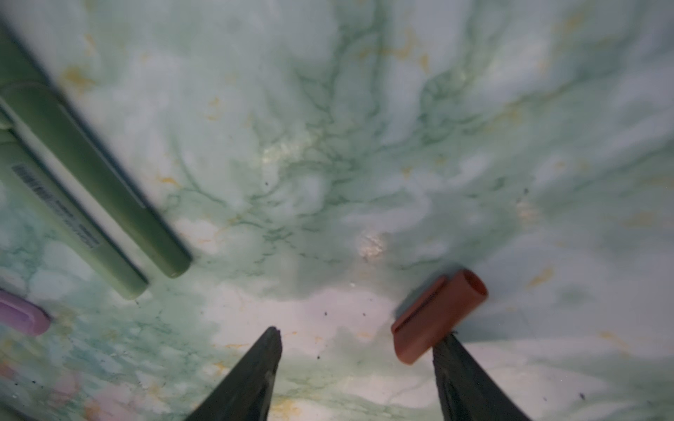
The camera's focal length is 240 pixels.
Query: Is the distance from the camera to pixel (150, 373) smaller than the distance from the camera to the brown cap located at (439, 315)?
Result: No
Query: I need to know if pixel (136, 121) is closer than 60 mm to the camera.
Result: No
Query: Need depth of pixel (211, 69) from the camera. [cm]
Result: 7.1 cm
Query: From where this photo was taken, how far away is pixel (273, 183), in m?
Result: 0.083 m
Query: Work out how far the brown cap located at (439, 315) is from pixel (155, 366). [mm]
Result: 208 mm
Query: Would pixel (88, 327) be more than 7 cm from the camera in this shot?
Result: Yes
